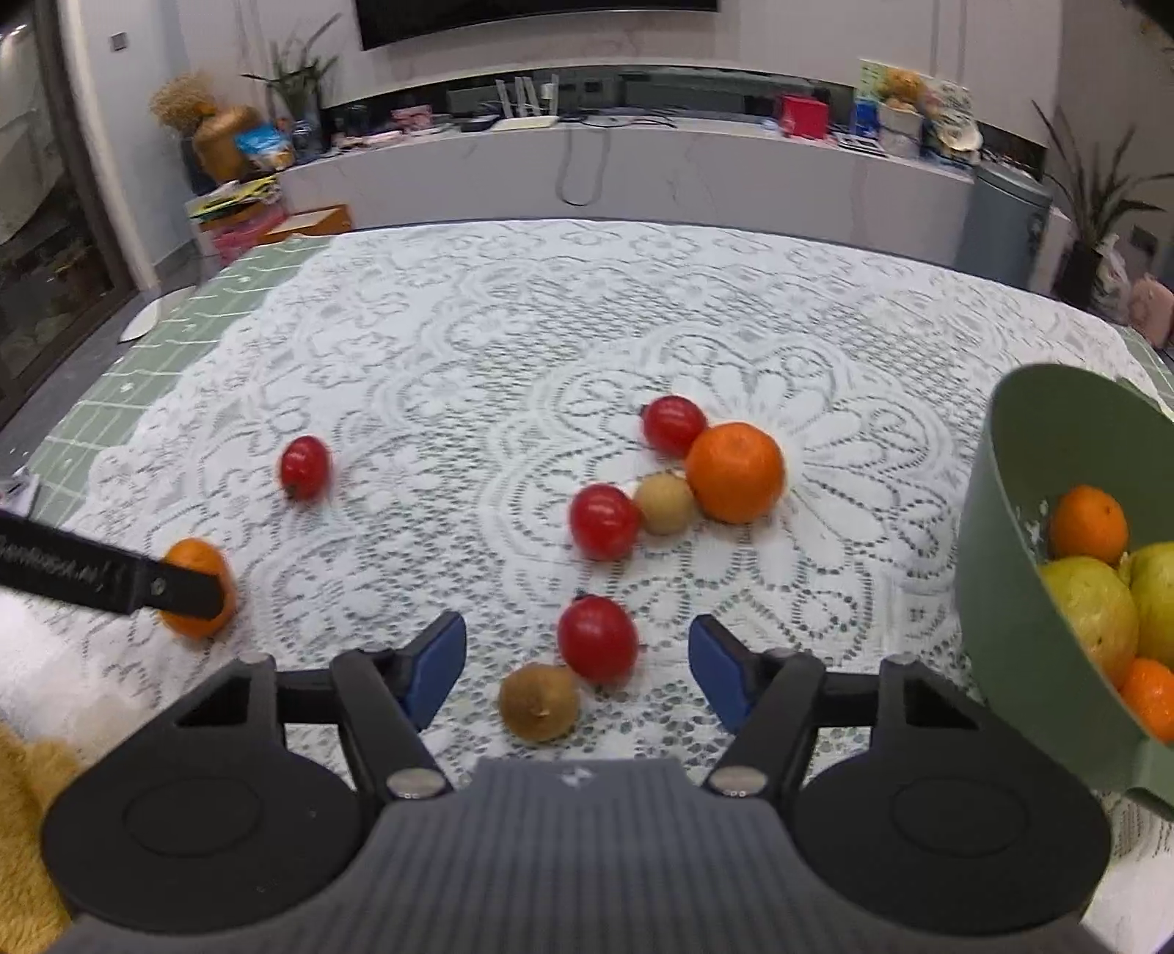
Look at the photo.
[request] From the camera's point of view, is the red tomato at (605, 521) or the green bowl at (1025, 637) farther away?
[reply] The more distant is the red tomato.
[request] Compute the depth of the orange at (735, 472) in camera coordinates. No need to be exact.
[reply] I'd estimate 22 cm.
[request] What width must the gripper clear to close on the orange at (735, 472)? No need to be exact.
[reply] My estimate is 4 cm.
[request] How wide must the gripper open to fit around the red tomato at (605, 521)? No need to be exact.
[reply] Best guess: 3 cm.
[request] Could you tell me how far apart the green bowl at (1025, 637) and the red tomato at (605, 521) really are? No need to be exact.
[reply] Straight line: 16 cm.
